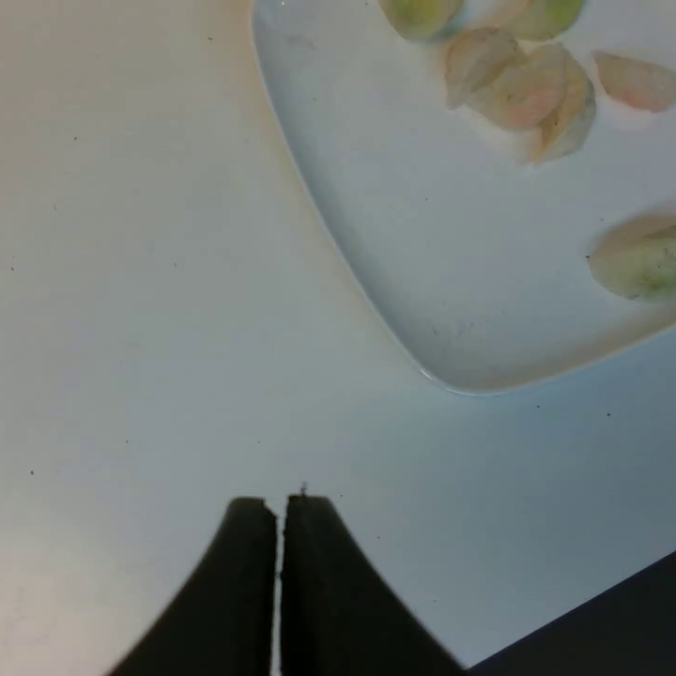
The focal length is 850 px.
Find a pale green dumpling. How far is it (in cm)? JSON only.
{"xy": [646, 268], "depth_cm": 39.5}
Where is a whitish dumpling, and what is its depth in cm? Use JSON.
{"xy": [641, 83], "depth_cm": 42.3}
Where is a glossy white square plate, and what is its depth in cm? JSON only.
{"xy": [467, 228], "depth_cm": 40.9}
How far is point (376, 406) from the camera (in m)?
0.39
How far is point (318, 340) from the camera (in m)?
0.40
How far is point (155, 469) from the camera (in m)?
0.38
